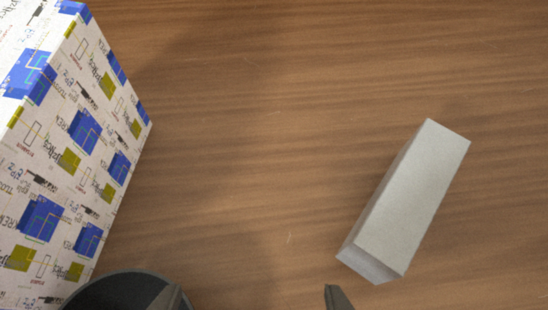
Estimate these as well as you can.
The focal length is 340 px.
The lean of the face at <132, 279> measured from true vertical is 19 deg.
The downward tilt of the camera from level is 64 deg.
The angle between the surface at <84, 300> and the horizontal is 74 deg.
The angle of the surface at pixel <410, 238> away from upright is 90 deg.
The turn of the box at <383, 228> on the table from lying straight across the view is 55 deg.
